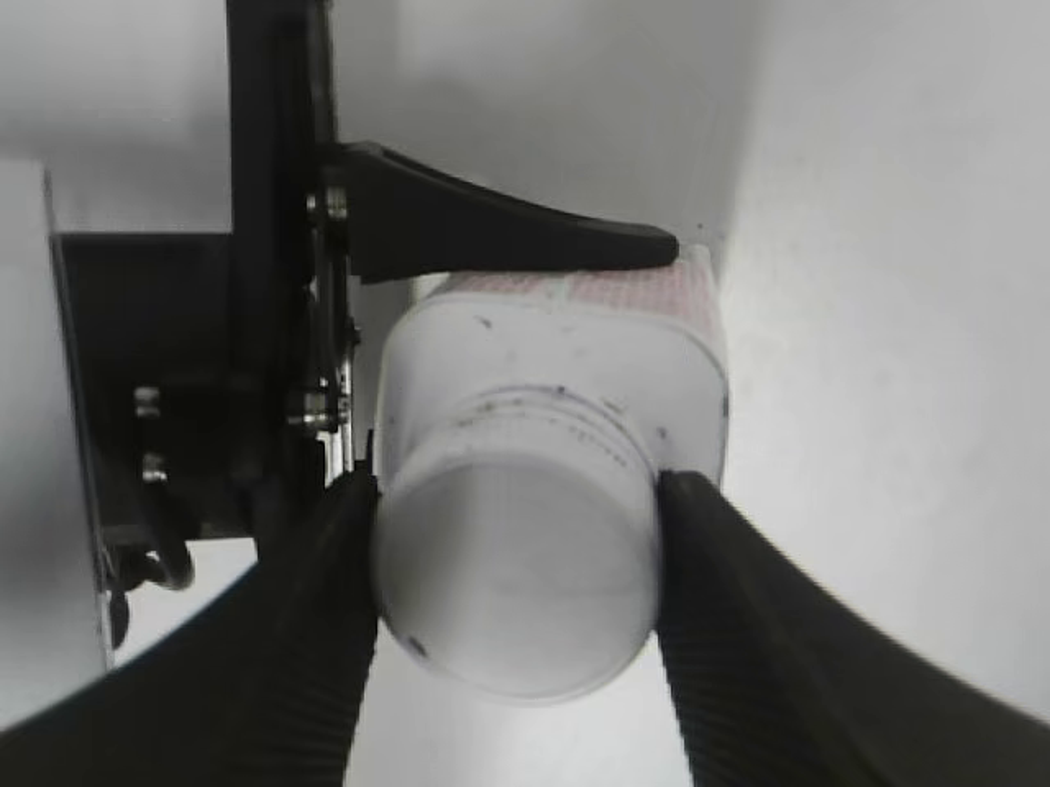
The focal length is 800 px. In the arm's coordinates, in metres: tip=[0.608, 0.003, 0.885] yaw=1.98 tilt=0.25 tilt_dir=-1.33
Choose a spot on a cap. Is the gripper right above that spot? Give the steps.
Cap: pixel (515, 574)
Where the gripper would land: (521, 532)
Gap right in the picture: about 0.004 m
Gap up in the picture: about 0.008 m, after correcting for the viewing angle (in raw pixels, the point is below the landing spot)
Picture right, in the arm's axes = (cos(yaw), sin(yaw)) = (cos(1.98), sin(1.98)) = (-0.398, 0.917)
Picture up, in the arm's axes = (-sin(yaw), cos(yaw)) = (-0.917, -0.398)
Move = gap right * picture right + gap up * picture up = 0.004 * (-0.398, 0.917) + 0.008 * (-0.917, -0.398) = (-0.009, 0.000) m
Goal = tip + move = (0.608, 0.003) + (-0.009, 0.000) = (0.599, 0.003) m
Distance to move = sqrt((-0.009)^2 + 0.000^2) = 0.009 m
Lined up (within 0.02 m)? 0.009 < 0.02, so yes
